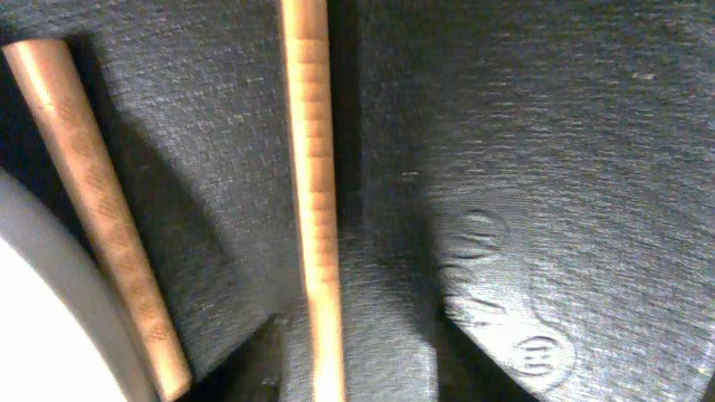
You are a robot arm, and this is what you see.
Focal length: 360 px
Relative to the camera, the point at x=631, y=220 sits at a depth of 0.08 metres.
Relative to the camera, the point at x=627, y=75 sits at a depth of 0.07 metres.
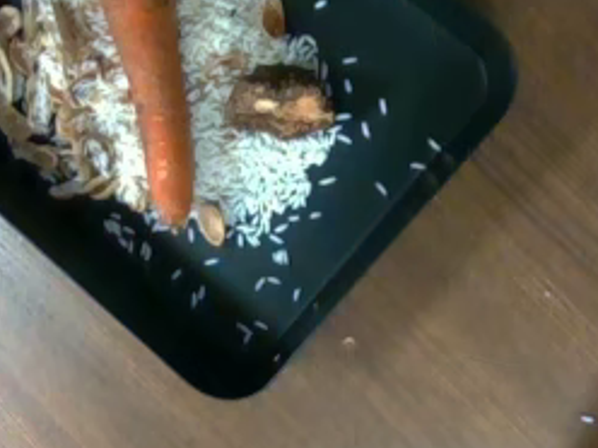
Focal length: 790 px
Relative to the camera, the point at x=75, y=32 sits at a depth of 0.35 metres.
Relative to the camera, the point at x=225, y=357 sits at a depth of 0.36 metres.
